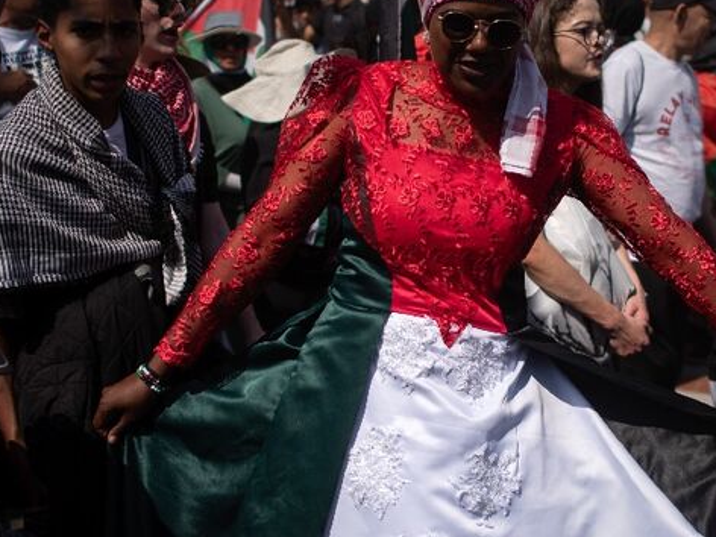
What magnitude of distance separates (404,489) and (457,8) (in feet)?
3.25

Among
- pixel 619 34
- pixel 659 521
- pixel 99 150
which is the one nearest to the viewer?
pixel 659 521

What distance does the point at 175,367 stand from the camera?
10.4 ft

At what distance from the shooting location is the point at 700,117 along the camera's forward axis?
5.98 metres

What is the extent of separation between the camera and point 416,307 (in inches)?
122

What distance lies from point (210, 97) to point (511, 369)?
11.0 ft

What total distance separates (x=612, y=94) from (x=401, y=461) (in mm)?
3041

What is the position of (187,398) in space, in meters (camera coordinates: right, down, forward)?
(-0.37, 0.28, 3.22)

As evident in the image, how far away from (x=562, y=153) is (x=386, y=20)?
1.16 m

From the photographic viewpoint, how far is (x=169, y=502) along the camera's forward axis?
124 inches

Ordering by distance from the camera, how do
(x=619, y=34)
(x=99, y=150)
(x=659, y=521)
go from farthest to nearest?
1. (x=619, y=34)
2. (x=99, y=150)
3. (x=659, y=521)

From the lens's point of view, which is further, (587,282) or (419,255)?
(587,282)

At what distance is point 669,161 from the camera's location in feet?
18.9

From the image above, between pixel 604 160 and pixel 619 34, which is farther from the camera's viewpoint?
pixel 619 34

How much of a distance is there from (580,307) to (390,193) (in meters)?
0.99

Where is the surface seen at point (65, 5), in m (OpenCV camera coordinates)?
(-0.70, -0.63, 3.55)

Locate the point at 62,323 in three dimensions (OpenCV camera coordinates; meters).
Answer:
(-0.67, 0.13, 3.39)

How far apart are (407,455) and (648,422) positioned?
0.54 meters

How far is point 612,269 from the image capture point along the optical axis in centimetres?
420

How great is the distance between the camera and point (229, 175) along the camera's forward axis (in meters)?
5.94

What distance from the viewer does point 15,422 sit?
3.22m

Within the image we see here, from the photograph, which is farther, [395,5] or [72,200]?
[395,5]

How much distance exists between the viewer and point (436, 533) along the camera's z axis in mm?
2940
